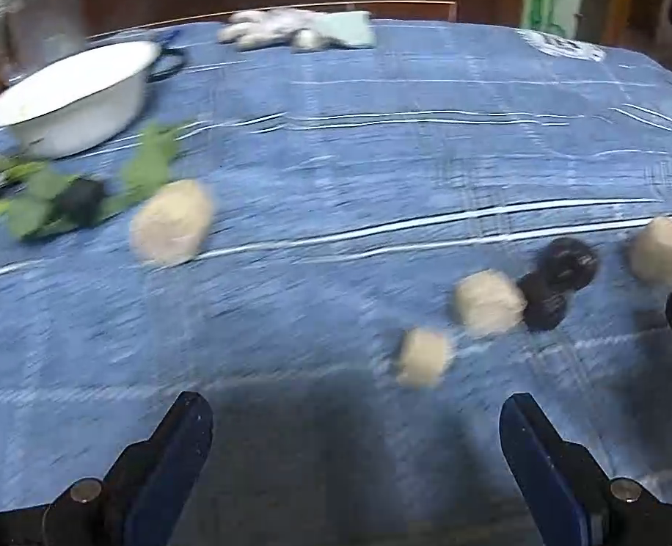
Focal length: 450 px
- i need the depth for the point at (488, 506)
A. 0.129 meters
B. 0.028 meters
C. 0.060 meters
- A
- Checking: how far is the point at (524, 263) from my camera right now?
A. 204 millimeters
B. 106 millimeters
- A
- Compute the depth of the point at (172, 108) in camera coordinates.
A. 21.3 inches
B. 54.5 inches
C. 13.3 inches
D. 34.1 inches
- C
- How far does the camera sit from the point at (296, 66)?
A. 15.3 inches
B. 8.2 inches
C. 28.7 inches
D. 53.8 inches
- A
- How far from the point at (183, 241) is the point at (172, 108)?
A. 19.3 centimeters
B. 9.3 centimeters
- A
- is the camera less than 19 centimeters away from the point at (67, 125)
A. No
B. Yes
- A
